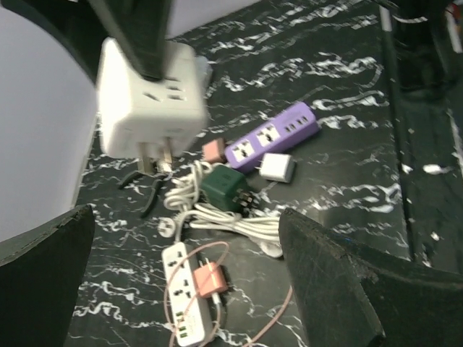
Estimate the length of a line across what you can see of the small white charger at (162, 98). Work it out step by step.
True size ≈ 6.6 cm
Endpoints: (98, 98), (204, 98)
Size in pixels = 204 − 98 = 106 px
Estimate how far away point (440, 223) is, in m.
0.38
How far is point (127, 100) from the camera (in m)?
0.17
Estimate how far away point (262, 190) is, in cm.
52.9
